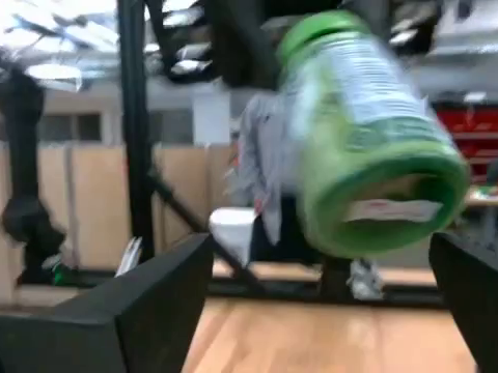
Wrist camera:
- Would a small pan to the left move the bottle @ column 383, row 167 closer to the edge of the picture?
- yes
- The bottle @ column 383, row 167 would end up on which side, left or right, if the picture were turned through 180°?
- left
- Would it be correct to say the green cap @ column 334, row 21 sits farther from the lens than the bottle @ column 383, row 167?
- yes
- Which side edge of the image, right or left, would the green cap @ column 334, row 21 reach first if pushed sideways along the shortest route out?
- right
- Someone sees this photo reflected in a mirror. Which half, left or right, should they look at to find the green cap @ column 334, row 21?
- left
